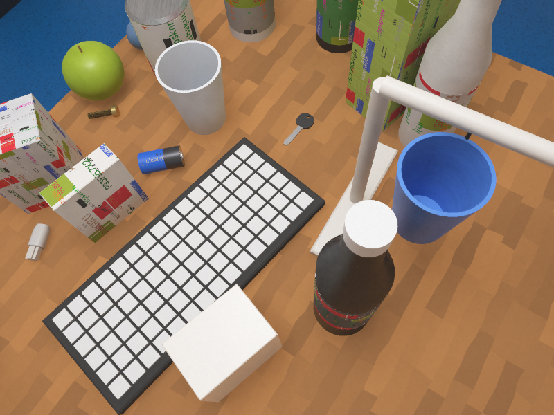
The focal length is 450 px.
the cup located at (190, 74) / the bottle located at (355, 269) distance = 354 millimetres.
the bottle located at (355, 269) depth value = 293 millimetres.
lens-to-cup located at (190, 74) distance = 540 millimetres.
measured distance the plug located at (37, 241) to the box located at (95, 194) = 109 millimetres.
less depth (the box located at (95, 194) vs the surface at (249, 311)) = The surface at (249, 311).
